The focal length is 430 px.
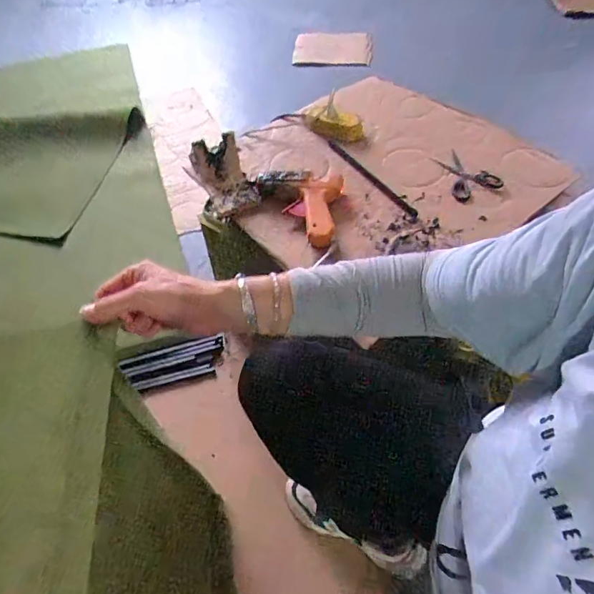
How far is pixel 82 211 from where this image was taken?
1.38 meters

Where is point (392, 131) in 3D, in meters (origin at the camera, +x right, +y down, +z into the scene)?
(0.192, -0.332, 0.875)

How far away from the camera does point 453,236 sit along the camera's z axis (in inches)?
28.15

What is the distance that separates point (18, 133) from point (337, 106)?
3.151ft

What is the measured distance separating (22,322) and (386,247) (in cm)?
122.0

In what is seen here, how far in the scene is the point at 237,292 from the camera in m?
0.39

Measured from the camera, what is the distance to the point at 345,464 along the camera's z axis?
1.781 feet

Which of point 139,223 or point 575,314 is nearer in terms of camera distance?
point 575,314

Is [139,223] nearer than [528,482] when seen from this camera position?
No

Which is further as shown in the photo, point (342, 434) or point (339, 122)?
point (339, 122)

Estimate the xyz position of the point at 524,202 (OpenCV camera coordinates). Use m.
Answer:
(0.388, -0.161, 0.742)

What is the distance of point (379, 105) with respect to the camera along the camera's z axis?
91.9 cm

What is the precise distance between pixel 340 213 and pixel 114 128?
981mm

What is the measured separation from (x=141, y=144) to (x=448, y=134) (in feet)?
3.17

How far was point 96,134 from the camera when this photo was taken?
1.35 m

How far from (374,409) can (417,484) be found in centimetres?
11.4

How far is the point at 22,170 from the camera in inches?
49.90

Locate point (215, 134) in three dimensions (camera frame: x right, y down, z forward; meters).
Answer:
(-0.264, -0.530, 1.410)

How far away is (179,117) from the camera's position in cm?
146.9

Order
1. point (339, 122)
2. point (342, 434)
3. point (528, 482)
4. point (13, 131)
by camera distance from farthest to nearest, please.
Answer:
point (13, 131), point (339, 122), point (342, 434), point (528, 482)

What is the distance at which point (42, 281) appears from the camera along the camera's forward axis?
138.1cm

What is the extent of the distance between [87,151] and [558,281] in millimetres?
1399

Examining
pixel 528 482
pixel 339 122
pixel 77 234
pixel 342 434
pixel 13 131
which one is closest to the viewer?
pixel 528 482
